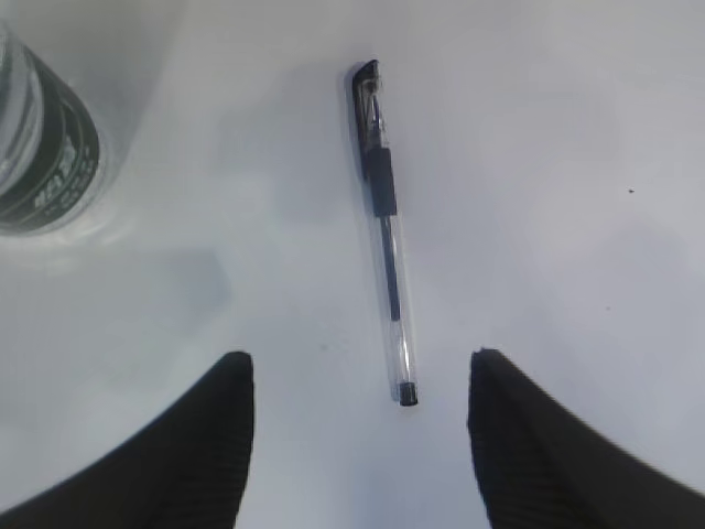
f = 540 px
Question: Is moving up or moving down in the wrist cam view what aims the gripper at the pen seen at 376,153?
Answer: up

Question: Find the distance between the pen seen at 376,153 and the camera. No need to be exact.
Answer: 24 centimeters

